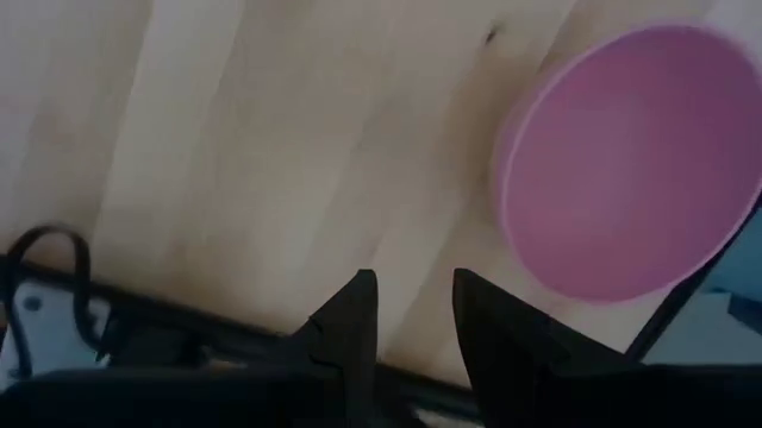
Query: Robot: what's my move to the pink bowl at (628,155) in my own frame, on all axes?
Result: right: 15.0 centimeters, up: 0.8 centimeters and forward: 15.4 centimeters
